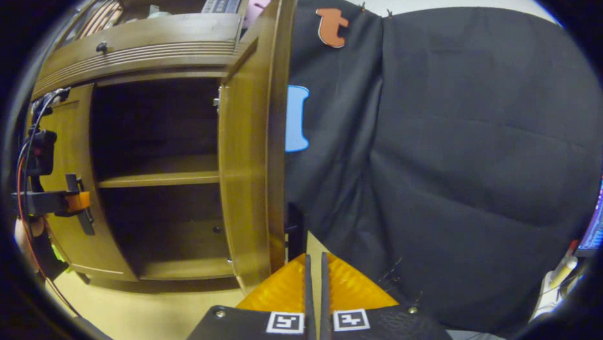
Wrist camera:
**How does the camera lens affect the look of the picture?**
The wide fisheye lens bends straight edges and leaves dark, curved corners.

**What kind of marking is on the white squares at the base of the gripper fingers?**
Black-and-white square tag patterns

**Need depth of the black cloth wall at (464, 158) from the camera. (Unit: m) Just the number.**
0.589

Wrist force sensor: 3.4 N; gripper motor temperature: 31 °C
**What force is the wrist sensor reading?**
The wrist force sensor reads 3.4 N.

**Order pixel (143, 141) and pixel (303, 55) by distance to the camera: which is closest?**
pixel (143, 141)

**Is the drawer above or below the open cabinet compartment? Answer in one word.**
Above

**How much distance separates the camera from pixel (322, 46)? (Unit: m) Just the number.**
0.837

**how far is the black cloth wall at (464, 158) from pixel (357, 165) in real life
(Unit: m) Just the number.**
0.538

